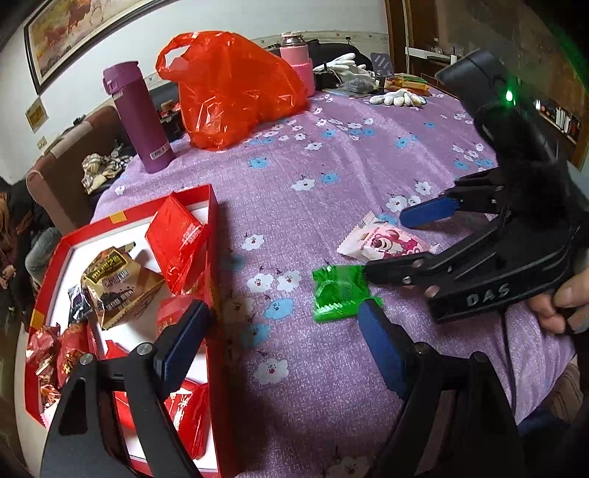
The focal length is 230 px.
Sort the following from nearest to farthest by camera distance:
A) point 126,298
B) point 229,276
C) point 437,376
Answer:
point 437,376 → point 126,298 → point 229,276

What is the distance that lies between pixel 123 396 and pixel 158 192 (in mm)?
276

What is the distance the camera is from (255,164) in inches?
11.80

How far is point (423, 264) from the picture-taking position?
0.107 metres

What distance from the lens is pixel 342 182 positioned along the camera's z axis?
247mm

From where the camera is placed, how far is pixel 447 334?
0.394 feet

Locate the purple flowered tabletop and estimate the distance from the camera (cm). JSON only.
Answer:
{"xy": [331, 154], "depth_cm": 29.0}

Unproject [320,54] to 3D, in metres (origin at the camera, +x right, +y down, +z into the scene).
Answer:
(0.253, -1.275, 1.144)

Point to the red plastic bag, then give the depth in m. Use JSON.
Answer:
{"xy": [232, 84], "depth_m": 0.304}

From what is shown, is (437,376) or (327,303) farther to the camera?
(327,303)

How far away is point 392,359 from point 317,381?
6.8 centimetres

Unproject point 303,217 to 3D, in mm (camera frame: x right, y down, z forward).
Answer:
(20, -23, 220)

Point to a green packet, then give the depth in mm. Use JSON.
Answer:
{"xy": [338, 293], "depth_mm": 143}

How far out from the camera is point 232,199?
0.257m

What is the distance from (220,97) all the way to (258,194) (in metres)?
0.212

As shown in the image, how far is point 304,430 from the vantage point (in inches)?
3.86

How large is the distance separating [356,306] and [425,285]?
5.0 cm

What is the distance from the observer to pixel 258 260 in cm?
19.4

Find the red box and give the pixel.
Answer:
(212, 228)

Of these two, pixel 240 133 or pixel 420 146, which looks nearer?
pixel 420 146

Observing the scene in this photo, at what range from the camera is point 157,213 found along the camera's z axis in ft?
0.700
